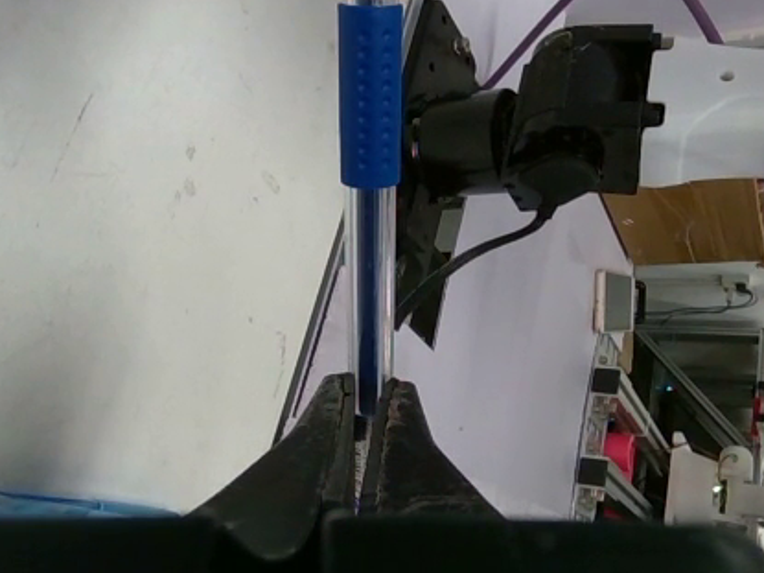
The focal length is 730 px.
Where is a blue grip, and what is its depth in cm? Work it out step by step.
Pixel: (369, 104)
Edge pixels: (370, 8), (370, 187)
Size in the image = 187 - 8 = 179 px
Physical size: about 2.7 cm
Depth = focal length * physical size / size in the image = 730 * 2.7 / 179 = 11.0 cm
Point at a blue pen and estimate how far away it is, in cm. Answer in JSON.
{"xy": [369, 11], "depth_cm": 10.7}
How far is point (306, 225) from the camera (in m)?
0.374
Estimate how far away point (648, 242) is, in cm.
89.0
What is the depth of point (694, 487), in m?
1.013
